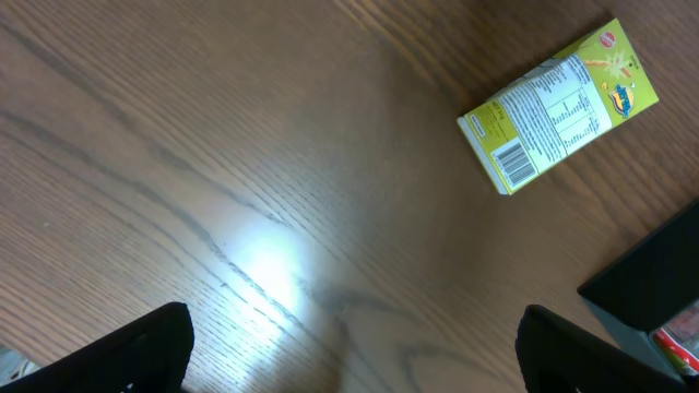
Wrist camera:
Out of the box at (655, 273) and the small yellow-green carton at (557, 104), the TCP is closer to the small yellow-green carton.
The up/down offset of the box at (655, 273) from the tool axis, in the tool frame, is 4.7 inches down.
